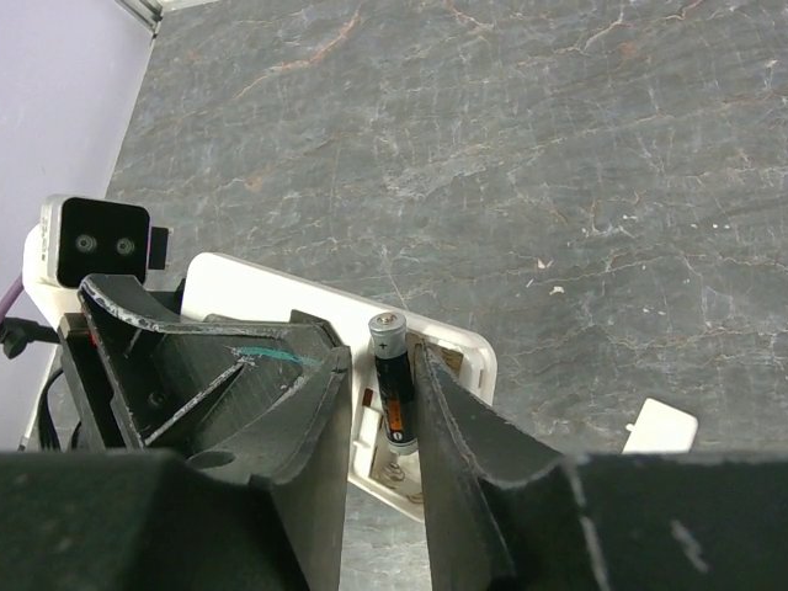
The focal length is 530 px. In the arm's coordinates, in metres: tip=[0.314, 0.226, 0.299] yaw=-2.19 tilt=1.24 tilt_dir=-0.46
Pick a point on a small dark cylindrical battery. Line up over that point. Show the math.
Small dark cylindrical battery: pixel (388, 329)
Where the gripper would land: (554, 427)
Gap right in the image ≈ 0.006 m (measured parallel to the ground, though from here the point appears left of the landing spot)
Gap up in the image ≈ 0.005 m
Image right, in the arm's axes = (cos(yaw), sin(yaw)) = (cos(-2.19), sin(-2.19)) = (-0.580, -0.814)
Image up, in the arm's axes = (-sin(yaw), cos(yaw)) = (0.814, -0.580)
Move = gap right * image right + gap up * image up = 0.006 * (-0.580, -0.814) + 0.005 * (0.814, -0.580) = (0.001, -0.008) m
Target = tip + move = (0.314, 0.226) + (0.001, -0.008) = (0.315, 0.218) m
Length of the move = sqrt(0.001^2 + (-0.008)^2) = 0.008 m
Lined up before the move (within 0.02 m)? 0.008 < 0.02, so yes
